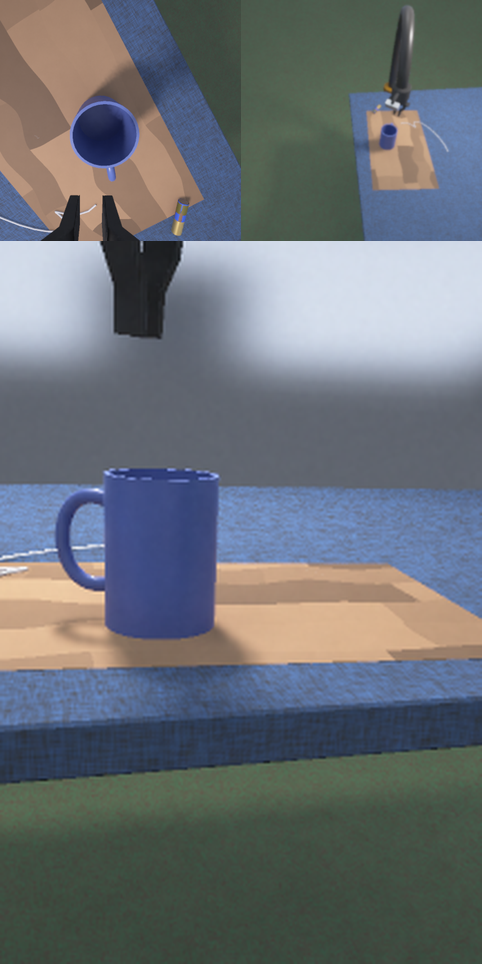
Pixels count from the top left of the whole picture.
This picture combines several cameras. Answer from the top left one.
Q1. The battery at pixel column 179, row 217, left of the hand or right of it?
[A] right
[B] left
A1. [A]

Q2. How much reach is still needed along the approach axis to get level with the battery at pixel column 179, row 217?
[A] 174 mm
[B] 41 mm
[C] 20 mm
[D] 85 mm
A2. [A]

